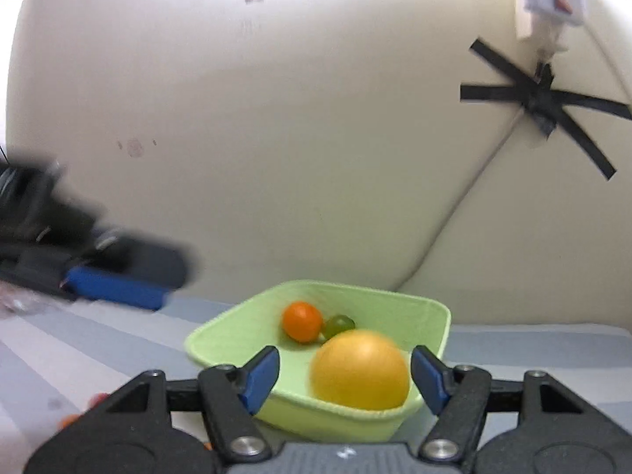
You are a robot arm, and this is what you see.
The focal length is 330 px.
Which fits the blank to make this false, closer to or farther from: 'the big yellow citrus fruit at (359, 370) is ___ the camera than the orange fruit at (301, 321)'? farther from
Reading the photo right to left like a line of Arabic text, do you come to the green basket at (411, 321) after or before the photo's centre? before
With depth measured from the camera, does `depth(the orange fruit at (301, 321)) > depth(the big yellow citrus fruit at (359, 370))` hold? yes
